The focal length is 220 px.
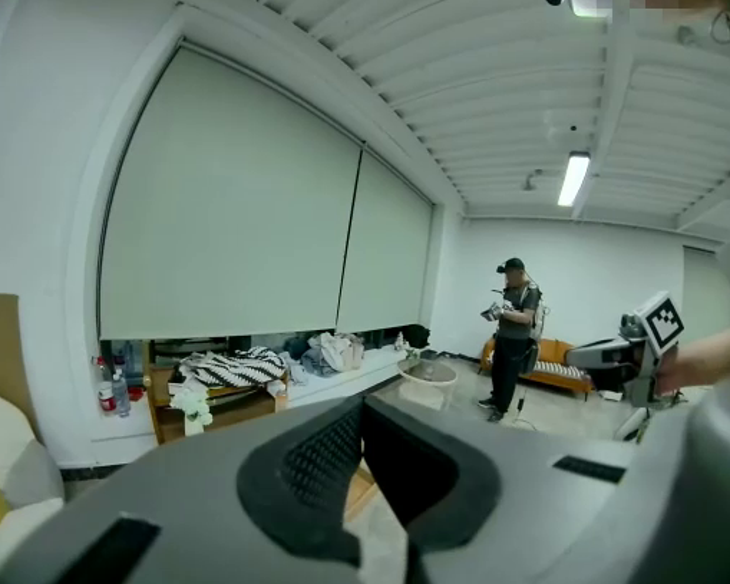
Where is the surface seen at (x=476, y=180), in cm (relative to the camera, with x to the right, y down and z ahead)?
(170.8, -171.2, 290.2)

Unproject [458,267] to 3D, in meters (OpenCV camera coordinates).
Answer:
(1.790, -0.470, 3.981)

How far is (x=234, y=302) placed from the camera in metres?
1.297

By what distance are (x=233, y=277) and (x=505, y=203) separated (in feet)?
14.266

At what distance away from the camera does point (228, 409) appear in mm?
1012

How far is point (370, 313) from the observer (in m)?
2.433

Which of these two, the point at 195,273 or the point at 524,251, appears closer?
the point at 195,273

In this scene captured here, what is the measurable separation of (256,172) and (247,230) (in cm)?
40.2

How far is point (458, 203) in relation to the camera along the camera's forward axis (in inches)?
142.09

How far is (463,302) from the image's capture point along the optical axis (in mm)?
3902

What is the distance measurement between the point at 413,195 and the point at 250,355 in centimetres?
278.2

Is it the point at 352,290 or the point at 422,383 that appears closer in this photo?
the point at 422,383

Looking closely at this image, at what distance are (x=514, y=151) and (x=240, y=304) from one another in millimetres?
3155

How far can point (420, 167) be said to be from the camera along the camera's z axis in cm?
243.8

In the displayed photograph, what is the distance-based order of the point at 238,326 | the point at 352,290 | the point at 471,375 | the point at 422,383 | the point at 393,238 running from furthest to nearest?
the point at 471,375, the point at 393,238, the point at 352,290, the point at 422,383, the point at 238,326

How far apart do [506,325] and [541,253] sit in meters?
2.324

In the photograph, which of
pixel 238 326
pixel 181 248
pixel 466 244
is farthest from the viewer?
pixel 466 244

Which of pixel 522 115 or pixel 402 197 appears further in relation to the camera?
pixel 402 197

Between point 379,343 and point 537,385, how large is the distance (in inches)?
105.85

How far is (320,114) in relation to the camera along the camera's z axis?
1534mm

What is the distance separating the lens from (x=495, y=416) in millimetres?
1961

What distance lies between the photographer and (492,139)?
1.900 metres

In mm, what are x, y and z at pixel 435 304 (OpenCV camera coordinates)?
(1107, 204, 3334)
